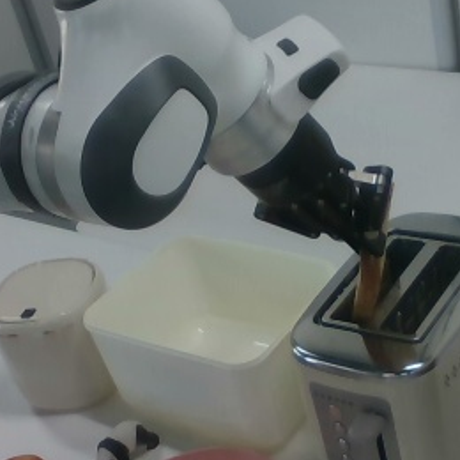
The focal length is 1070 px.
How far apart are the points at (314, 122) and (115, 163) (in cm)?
20.1
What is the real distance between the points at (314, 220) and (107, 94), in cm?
26.0
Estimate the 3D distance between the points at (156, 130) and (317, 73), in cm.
15.0
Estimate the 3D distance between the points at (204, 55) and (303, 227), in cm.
23.5
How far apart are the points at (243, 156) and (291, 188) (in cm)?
5.7
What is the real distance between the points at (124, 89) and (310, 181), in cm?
19.1
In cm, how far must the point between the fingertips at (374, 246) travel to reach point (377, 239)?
2.7
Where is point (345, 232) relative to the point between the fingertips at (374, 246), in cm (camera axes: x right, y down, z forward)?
-2.6, -1.1, -2.5
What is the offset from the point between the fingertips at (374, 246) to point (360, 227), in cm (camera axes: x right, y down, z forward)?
-1.7, -1.5, -4.9
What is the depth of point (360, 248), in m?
0.911
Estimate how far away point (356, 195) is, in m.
0.872
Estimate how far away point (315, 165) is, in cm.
79.8
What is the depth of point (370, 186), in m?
0.828
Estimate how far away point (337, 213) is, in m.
0.850
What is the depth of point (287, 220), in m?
0.890
